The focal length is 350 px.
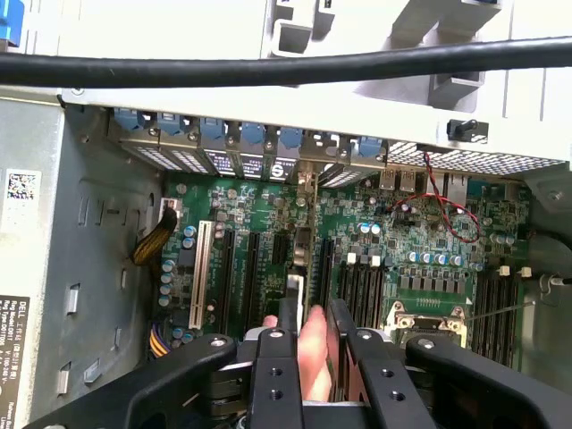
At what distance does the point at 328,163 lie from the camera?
19.1 centimetres

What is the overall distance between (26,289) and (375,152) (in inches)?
6.73

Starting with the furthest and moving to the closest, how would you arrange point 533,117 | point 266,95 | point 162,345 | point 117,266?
point 533,117 > point 162,345 > point 117,266 > point 266,95

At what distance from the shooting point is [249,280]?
292 mm

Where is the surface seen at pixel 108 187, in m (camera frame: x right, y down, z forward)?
(-0.098, -0.017, 0.194)

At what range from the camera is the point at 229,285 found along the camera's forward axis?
28.9cm

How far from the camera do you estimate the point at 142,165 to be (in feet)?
0.804

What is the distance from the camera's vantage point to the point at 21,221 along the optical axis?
140 millimetres

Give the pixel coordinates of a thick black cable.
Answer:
(267, 67)

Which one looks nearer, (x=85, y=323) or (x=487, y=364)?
(x=487, y=364)

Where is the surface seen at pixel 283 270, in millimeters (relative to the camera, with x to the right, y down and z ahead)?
(-1, 44, 298)

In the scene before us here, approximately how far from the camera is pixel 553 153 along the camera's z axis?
159 millimetres

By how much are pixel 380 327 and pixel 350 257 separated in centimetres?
7.0

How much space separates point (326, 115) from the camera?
14.9 cm

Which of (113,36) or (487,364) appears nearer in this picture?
(487,364)

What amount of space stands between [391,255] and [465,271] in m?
0.070

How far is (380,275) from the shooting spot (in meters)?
0.301

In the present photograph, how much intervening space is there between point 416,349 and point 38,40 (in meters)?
0.211
